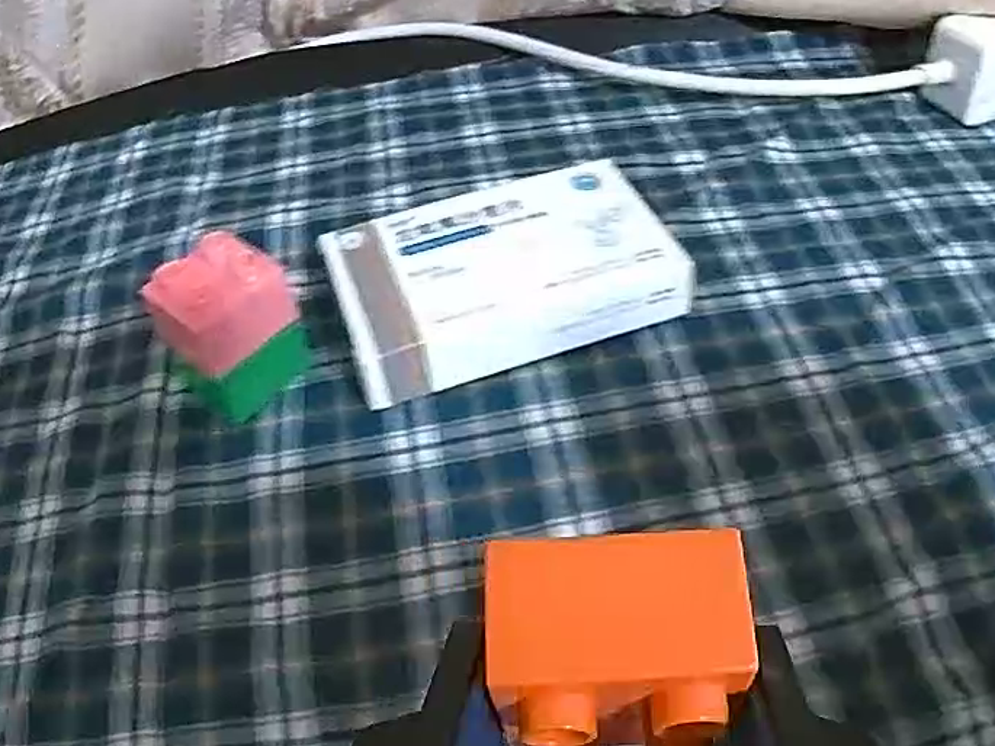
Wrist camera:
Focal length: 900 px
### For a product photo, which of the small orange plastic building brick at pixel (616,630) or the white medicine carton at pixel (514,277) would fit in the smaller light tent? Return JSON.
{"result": "the small orange plastic building brick"}

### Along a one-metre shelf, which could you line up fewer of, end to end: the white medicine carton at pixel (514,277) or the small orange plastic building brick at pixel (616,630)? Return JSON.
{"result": "the white medicine carton"}

